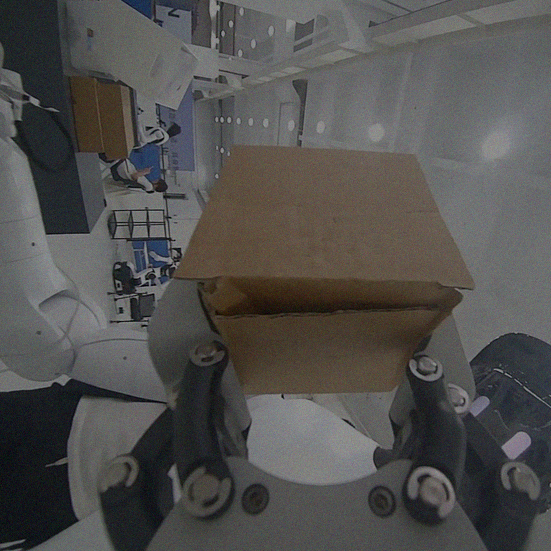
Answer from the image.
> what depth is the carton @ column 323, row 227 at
3.6 inches
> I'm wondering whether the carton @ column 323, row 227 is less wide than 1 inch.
no
